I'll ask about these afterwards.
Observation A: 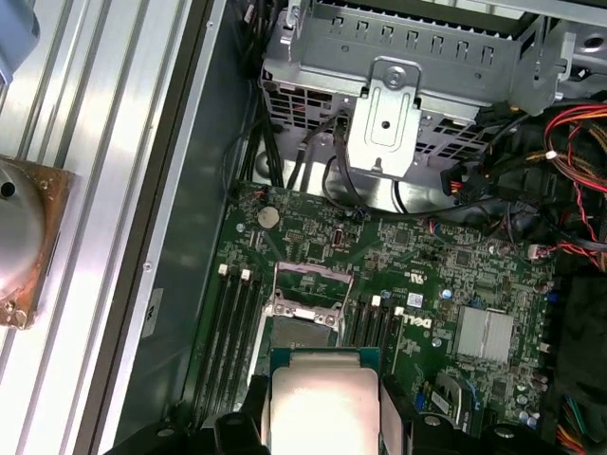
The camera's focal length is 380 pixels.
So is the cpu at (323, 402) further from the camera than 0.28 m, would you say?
No.
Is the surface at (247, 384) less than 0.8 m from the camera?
Yes.
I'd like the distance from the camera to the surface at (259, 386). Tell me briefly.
About 0.139 m from the camera.
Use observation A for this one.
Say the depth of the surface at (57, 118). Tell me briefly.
I'd say 0.380 m.
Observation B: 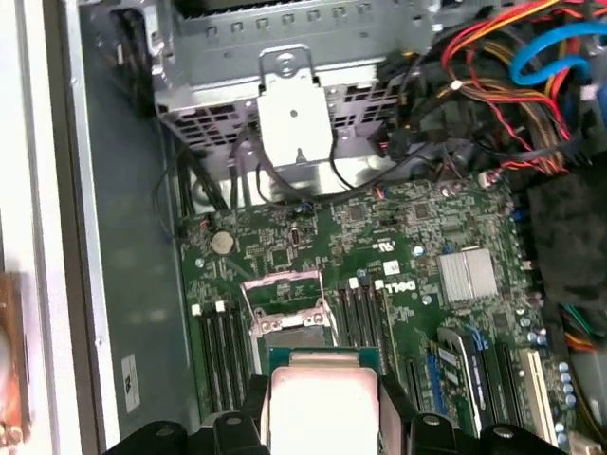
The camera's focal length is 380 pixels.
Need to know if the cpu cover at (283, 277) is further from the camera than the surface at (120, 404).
Yes.
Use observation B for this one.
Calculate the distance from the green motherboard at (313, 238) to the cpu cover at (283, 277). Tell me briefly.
That's roughly 0.044 m.
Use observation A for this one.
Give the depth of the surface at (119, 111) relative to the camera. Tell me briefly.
About 0.381 m.
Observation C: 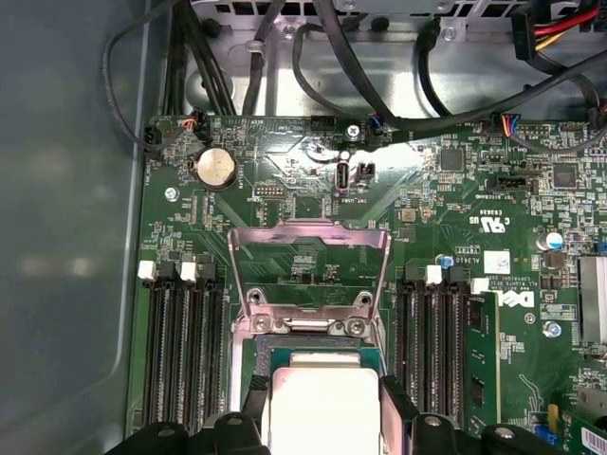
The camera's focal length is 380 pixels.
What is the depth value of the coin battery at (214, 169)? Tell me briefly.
Its depth is about 0.193 m.
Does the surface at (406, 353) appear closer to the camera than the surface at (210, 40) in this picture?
Yes.
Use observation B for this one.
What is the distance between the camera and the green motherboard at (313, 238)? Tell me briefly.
About 0.338 m from the camera.
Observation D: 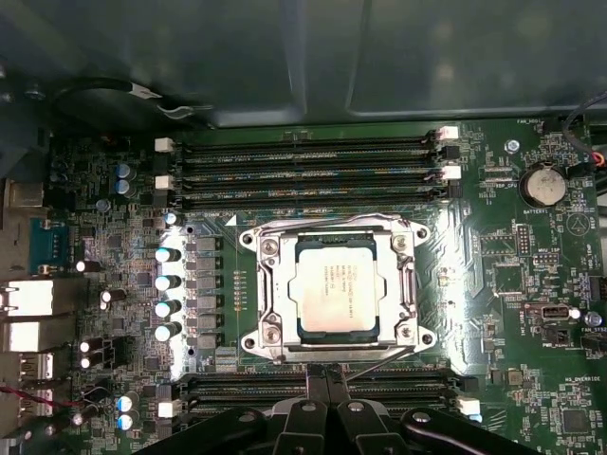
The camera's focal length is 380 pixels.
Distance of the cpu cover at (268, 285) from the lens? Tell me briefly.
Roughly 0.198 m.
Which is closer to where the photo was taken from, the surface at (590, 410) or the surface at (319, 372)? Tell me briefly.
The nearer one is the surface at (319, 372).
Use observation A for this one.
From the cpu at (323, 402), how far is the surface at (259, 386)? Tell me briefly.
Close to 0.026 m.
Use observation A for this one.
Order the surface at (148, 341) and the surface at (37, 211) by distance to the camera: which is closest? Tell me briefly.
The surface at (148, 341).
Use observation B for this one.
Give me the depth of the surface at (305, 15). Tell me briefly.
About 0.272 m from the camera.
